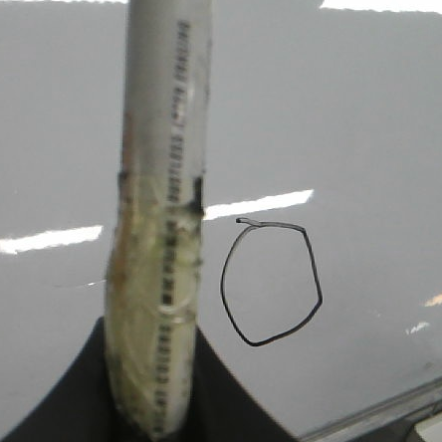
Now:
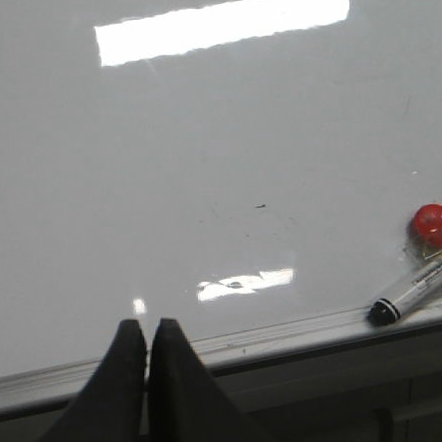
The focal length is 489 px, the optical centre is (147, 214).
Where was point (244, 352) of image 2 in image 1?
out of view
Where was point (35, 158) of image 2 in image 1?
out of view
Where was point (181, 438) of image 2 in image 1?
on the gripper
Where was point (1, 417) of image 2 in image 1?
out of view
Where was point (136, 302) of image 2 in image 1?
out of view
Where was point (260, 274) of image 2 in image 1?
out of view
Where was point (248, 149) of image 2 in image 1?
out of view
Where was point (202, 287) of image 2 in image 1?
out of view
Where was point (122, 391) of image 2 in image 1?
on the gripper
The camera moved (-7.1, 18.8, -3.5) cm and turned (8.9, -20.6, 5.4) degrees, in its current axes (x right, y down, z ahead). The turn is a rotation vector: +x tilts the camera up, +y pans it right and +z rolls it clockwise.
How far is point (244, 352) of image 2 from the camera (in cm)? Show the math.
In image 1: out of view, so can't triangulate
Depth by eye: about 29.2 cm
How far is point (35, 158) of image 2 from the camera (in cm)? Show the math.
In image 1: out of view, so can't triangulate
Depth by eye: about 32.0 cm
